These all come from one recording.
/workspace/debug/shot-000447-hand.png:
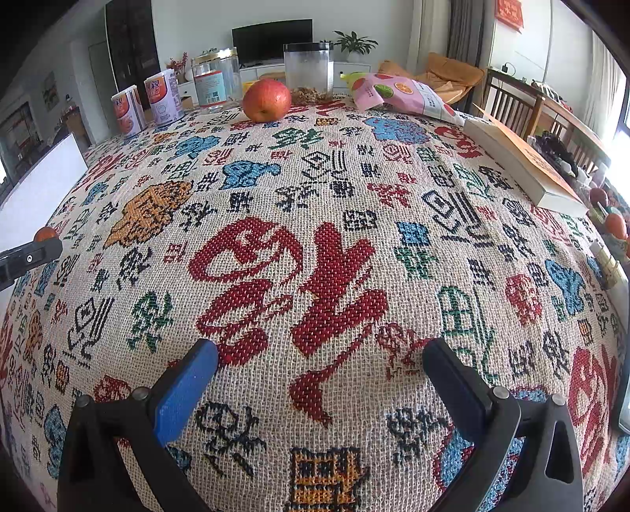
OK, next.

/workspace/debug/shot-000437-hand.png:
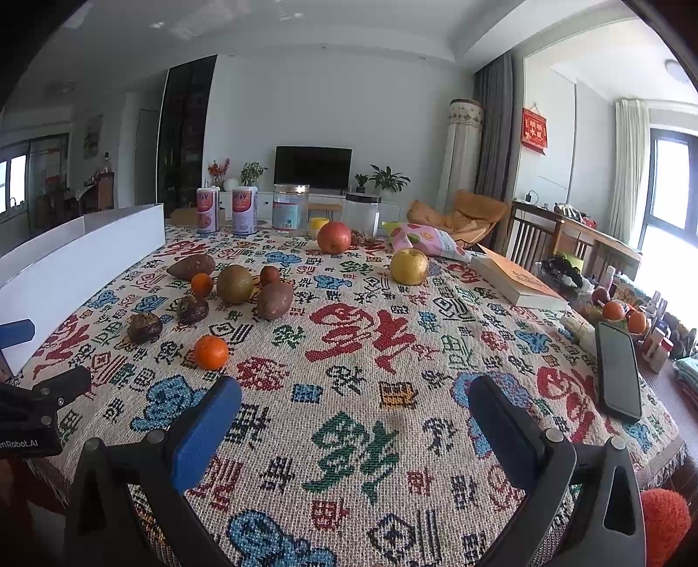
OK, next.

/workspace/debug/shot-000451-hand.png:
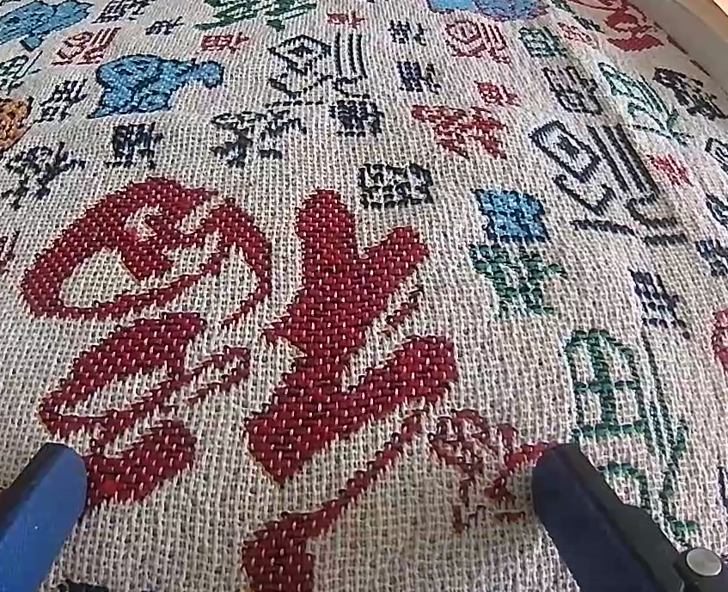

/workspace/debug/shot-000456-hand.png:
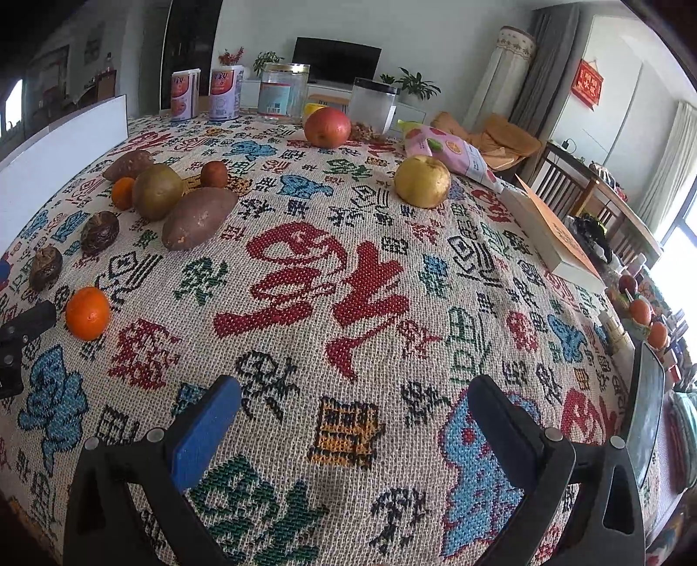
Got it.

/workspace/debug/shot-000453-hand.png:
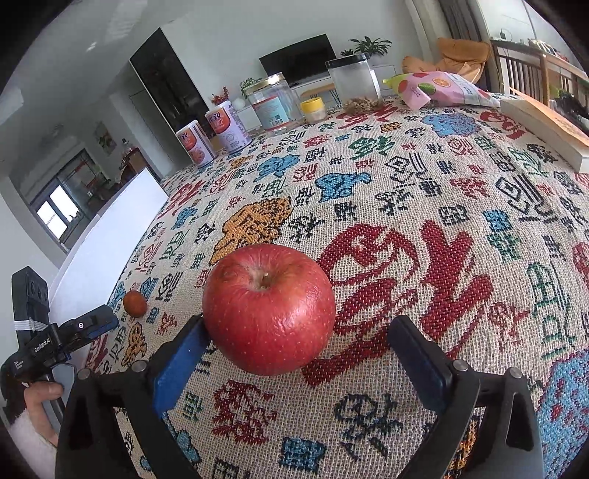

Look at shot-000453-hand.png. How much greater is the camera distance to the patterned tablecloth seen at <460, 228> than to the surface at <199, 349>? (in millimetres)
36 mm
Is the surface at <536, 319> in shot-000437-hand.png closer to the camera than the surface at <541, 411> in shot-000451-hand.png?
no
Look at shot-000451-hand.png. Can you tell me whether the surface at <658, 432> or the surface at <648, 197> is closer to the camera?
the surface at <658, 432>
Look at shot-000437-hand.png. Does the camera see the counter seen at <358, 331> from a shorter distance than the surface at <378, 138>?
yes
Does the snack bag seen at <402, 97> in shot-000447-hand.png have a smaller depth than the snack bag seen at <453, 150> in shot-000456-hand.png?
yes
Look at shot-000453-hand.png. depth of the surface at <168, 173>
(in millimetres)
3813 mm
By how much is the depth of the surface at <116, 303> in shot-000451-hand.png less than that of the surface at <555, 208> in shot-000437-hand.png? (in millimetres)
1706 mm
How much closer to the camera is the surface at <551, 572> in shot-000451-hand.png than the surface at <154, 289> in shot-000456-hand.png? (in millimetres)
41 mm
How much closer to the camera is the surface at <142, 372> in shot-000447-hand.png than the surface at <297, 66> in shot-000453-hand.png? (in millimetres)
1917 mm
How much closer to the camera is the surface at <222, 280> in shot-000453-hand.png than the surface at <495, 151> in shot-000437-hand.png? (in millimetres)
2006 mm
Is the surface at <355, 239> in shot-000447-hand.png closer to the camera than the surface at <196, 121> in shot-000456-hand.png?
yes
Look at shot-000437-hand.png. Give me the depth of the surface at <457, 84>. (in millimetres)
2260 mm
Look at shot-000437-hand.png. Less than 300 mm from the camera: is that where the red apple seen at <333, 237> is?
no
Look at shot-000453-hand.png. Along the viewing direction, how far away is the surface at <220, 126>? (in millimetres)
418 mm
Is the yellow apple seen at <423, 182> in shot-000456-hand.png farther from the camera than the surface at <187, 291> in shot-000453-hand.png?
yes
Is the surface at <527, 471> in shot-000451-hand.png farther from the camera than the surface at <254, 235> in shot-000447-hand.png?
no
